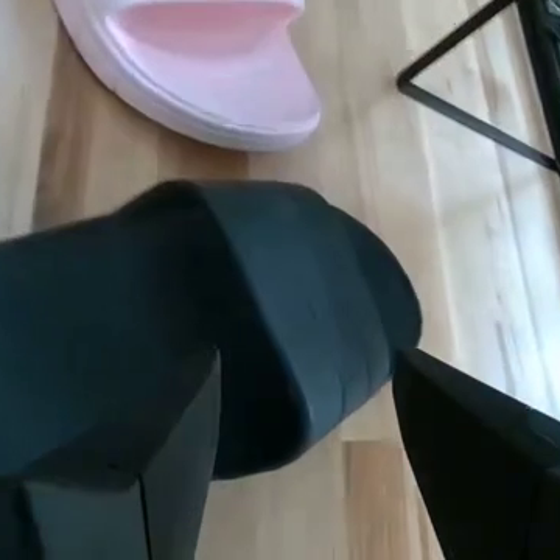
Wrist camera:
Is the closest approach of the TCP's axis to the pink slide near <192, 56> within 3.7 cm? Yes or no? No
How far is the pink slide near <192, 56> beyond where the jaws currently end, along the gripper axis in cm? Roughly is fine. About 13 cm
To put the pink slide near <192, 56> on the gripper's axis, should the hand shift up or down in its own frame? Up
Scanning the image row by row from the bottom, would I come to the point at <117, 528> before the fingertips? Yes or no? Yes
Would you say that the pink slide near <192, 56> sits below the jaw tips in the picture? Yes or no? No
